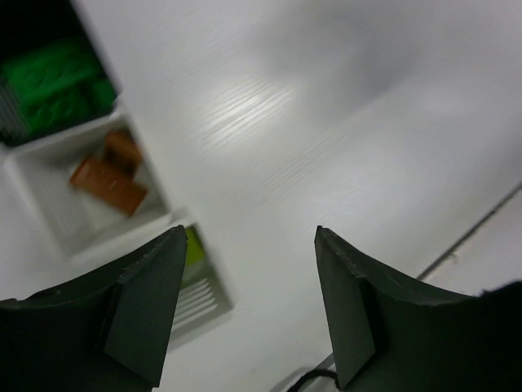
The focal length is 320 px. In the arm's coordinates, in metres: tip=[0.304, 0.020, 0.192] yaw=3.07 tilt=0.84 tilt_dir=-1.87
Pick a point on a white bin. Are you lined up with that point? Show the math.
White bin: pixel (57, 221)
Spot straight below the gripper: (212, 204)
Gap right in the picture ~ -0.116 m
Gap up in the picture ~ -0.002 m
Picture right, in the arm's axes = (cos(yaw), sin(yaw)) = (cos(3.07), sin(3.07)) = (-0.997, 0.072)
Picture up, in the arm's axes = (-sin(yaw), cos(yaw)) = (-0.072, -0.997)
Move = gap right * picture right + gap up * picture up = -0.116 * (-0.997, 0.072) + (-0.002) * (-0.072, -0.997) = (0.116, -0.006) m
Target = tip + move = (0.304, 0.020) + (0.116, -0.006) = (0.420, 0.014) m
Length of the move = sqrt(0.116**2 + (-0.006)**2) = 0.116 m
Lined up (within 0.02 m)? 0.116 >= 0.02, so no
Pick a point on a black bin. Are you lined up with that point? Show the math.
Black bin: pixel (33, 16)
Spot straight below the gripper: (212, 204)
Gap right in the picture ~ -0.124 m
Gap up in the picture ~ 0.135 m
Picture right, in the arm's axes = (cos(yaw), sin(yaw)) = (cos(3.07), sin(3.07)) = (-0.997, 0.072)
Picture up, in the arm's axes = (-sin(yaw), cos(yaw)) = (-0.072, -0.997)
Move = gap right * picture right + gap up * picture up = -0.124 * (-0.997, 0.072) + 0.135 * (-0.072, -0.997) = (0.114, -0.144) m
Target = tip + move = (0.304, 0.020) + (0.114, -0.144) = (0.418, -0.124) m
Length of the move = sqrt(0.114**2 + (-0.144)**2) = 0.184 m
Lined up (within 0.02 m)? 0.184 >= 0.02, so no
